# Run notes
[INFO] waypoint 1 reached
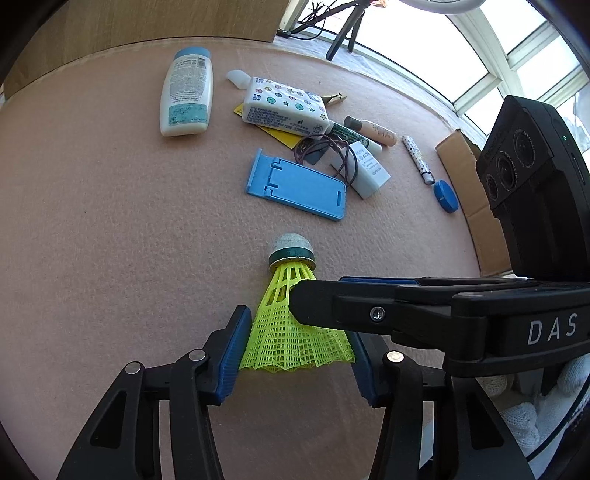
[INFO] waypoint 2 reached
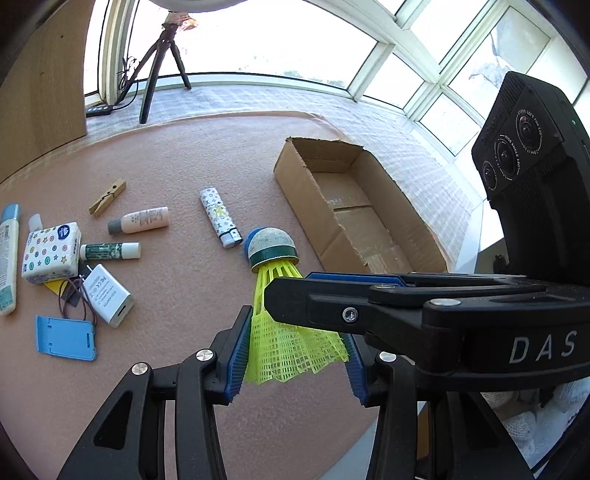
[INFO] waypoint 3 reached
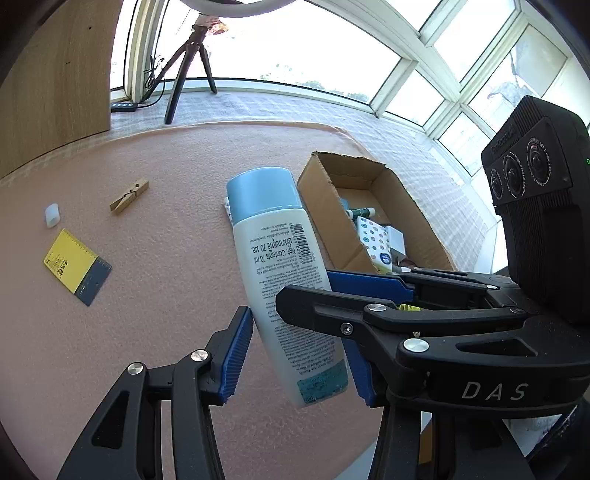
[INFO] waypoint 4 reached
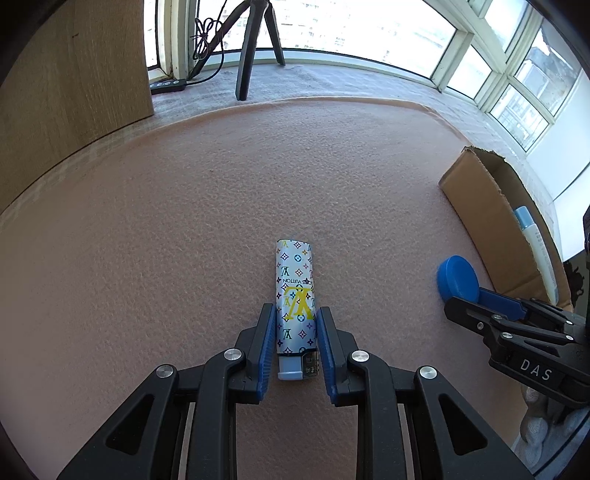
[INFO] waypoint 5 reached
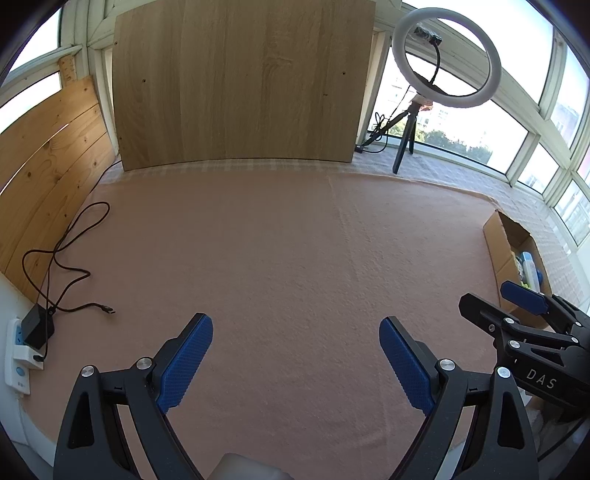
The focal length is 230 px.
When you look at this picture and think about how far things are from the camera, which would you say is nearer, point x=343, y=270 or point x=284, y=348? point x=284, y=348
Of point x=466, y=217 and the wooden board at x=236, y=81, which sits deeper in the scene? point x=466, y=217
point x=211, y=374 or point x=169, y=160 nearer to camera point x=211, y=374
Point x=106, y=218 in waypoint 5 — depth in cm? about 31.4 centimetres
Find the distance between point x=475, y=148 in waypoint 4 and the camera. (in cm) about 18.0 centimetres
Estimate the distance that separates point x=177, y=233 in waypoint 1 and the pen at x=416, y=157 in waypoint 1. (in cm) about 30.6 centimetres
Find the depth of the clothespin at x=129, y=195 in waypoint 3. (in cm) about 20.3 centimetres
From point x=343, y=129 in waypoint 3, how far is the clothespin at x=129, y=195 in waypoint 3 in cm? about 51.7 centimetres
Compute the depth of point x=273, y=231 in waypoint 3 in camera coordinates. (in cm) about 11.8 centimetres
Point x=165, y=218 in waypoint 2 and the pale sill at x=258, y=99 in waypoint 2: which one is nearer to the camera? point x=165, y=218 in waypoint 2
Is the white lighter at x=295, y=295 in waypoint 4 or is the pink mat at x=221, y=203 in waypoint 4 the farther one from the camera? the pink mat
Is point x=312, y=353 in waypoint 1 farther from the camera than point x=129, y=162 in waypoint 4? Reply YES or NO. NO
